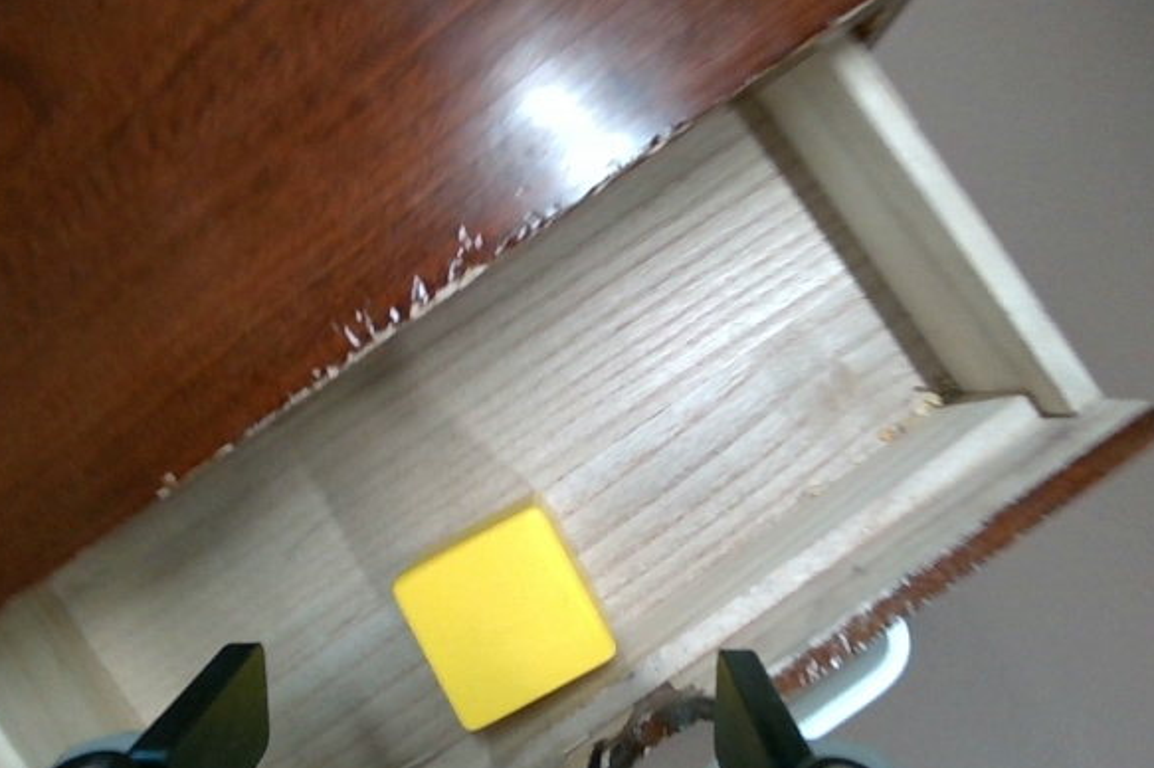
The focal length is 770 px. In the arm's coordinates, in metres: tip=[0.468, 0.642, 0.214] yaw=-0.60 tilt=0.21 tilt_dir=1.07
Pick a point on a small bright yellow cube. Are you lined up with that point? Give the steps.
Small bright yellow cube: pixel (501, 614)
Going straight down, the gripper lands at: (514, 616)
Gap right in the picture ≈ -0.004 m
Gap up in the picture ≈ 0.000 m
Picture right, in the arm's axes = (cos(yaw), sin(yaw)) = (cos(-0.60), sin(-0.60)) = (0.825, -0.565)
Picture up, in the arm's axes = (-sin(yaw), cos(yaw)) = (0.565, 0.825)
Move = gap right × picture right + gap up × picture up = -0.004 × (0.825, -0.565) + 0.000 × (0.565, 0.825) = (-0.003, 0.002) m
Goal = tip + move = (0.468, 0.642) + (-0.003, 0.002) = (0.465, 0.644) m
Distance to move = √((-0.003)² + 0.002²) = 0.004 m
Lined up (within 0.02 m)? 0.004 < 0.02, so yes
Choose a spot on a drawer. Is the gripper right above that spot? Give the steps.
Drawer: pixel (778, 384)
Going straight down, the gripper lands at: (514, 616)
Gap right in the picture ≈ 0.092 m
Gap up in the picture ≈ 0.069 m
Picture right, in the arm's axes = (cos(yaw), sin(yaw)) = (cos(-0.60), sin(-0.60)) = (0.825, -0.565)
Picture up, in the arm's axes = (-sin(yaw), cos(yaw)) = (0.565, 0.825)
Move = gap right × picture right + gap up × picture up = 0.092 × (0.825, -0.565) + 0.069 × (0.565, 0.825) = (0.115, 0.005) m
Goal = tip + move = (0.468, 0.642) + (0.115, 0.005) = (0.583, 0.647) m
Distance to move = √(0.115² + 0.005²) = 0.115 m
Lined up (within 0.02 m)? 0.115 ≥ 0.02, so no
